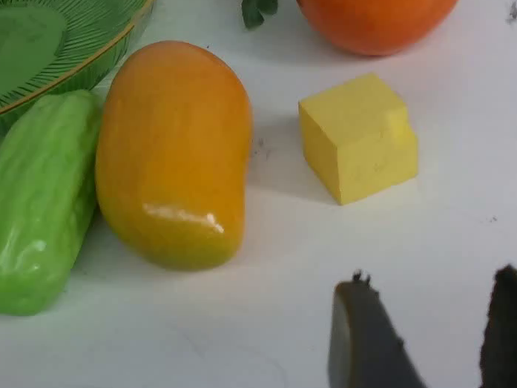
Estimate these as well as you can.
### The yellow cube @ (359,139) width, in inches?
1.8

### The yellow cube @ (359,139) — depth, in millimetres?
258

